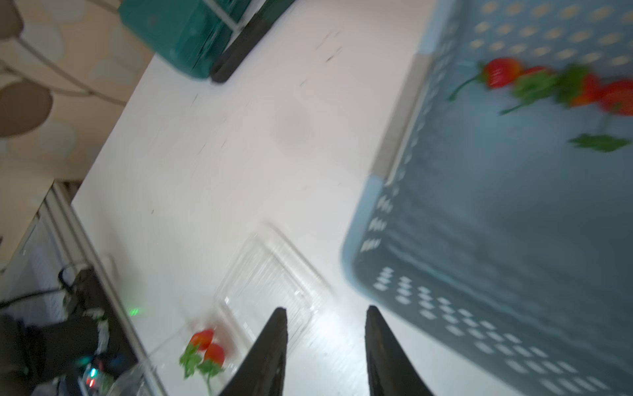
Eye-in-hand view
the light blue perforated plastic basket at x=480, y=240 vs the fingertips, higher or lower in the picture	Higher.
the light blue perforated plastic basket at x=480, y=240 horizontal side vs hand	Right.
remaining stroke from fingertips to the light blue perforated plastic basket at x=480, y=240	0.09m.
